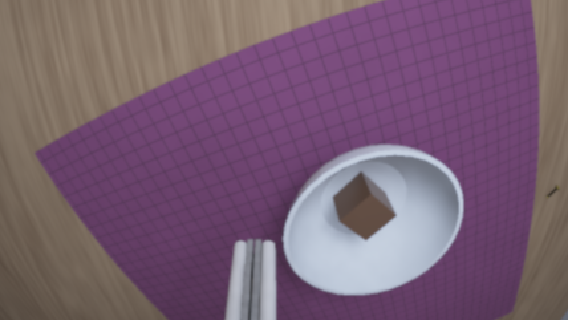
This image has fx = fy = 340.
> Between pixel x=567, y=292 and the bowl at pixel x=390, y=248, how far is it?
It's about 37.8 cm.
> Range to the cube at pixel x=362, y=206?
Estimated at 20.6 cm.
> For this image, determine the depth of the bowl at pixel x=390, y=248.
It's about 24.6 cm away.
> How much further away from here is pixel x=178, y=134 than pixel x=129, y=13?
Close to 3.7 cm.
> Calculate the distance from pixel x=178, y=134 to the cube at pixel x=362, y=206.
Roughly 12.5 cm in a straight line.
> Tell me the distance between pixel x=129, y=13 and pixel x=394, y=274.
Approximately 25.3 cm.
